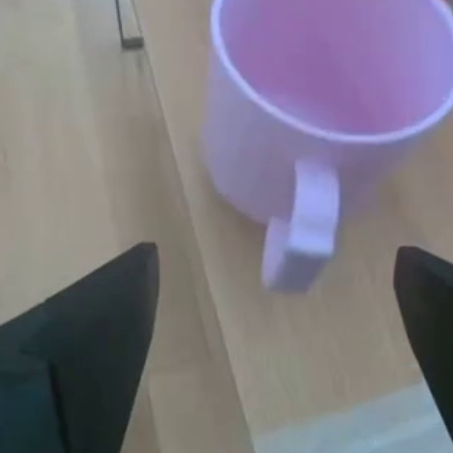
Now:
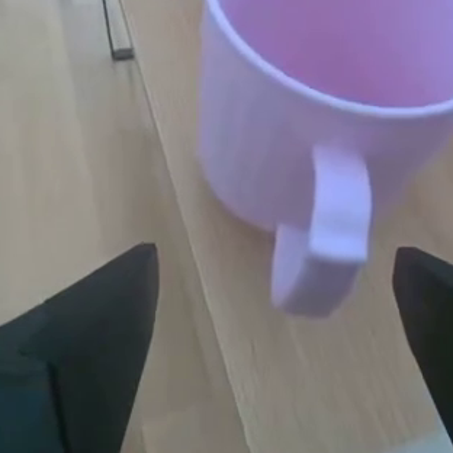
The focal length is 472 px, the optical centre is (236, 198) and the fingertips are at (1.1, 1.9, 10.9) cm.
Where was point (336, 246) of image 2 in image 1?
[309, 243]
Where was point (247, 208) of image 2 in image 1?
[245, 203]
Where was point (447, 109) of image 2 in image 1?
[402, 138]
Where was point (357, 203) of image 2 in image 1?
[328, 211]
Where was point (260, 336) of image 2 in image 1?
[254, 312]
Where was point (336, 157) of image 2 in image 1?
[313, 171]
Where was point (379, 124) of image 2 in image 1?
[349, 147]
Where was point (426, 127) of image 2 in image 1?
[386, 151]
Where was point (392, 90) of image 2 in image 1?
[368, 109]
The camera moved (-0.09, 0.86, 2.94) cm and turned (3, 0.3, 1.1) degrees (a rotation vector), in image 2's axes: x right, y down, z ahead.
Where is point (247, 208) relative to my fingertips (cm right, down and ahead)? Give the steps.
In image 1: (245, 203)
Lens distortion: small
Without the rotation = (245, 203) rotated by (-3, -0.3, -1.1) degrees = (243, 228)
Parallax in y = 228 − 208 = 20 px
Pixels from centre = 228 − 198 = 30 px
Depth = (focal length × move down − pixels from centre × move ahead) ÷ parallax = (472 × 0.86 − 30 × 2.94) ÷ 20 = (405.92 − 88.2) ÷ 20 = 317.72 ÷ 20 = 15.9 cm
Right of the camera = (x − centre x) × depth ÷ focal length = (247 − 236) × 15.9 ÷ 472 = 0.4 cm
Down from the camera = (y − centre y) × depth ÷ focal length = (208 − 198) × 15.9 ÷ 472 = 0.3 cm
From the fingertips = (right, down, depth) − fingertips = (0.4, 0.3, 15.9) − (1.1, 1.9, 10.9) = (-0.7, -1.6, 5.0) cm
Between the fingers? no
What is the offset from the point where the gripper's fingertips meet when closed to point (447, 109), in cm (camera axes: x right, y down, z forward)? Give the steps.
In image 1: (402, 138)
Lens distortion: small
Without the rotation = (402, 138) rotated by (-3, -0.3, -1.1) degrees = (397, 160)
Parallax in y = 160 − 109 = 51 px
Pixels from centre = 160 − 198 = -38 px
Depth = (focal length × move down − pixels from centre × move ahead) ÷ parallax = (472 × 0.86 − (-38) × 2.94) ÷ 51 = (405.92 − (-111.72)) ÷ 51 = 517.64 ÷ 51 = 10.1 cm
Right of the camera = (x − centre x) × depth ÷ focal length = (447 − 236) × 10.1 ÷ 472 = 4.5 cm
Down from the camera = (y − centre y) × depth ÷ focal length = (109 − 198) × 10.1 ÷ 472 = -1.9 cm
From the fingertips = (right, down, depth) − fingertips = (4.5, -1.9, 10.1) − (1.1, 1.9, 10.9) = (3.4, -3.8, -0.8) cm
Between the fingers? no
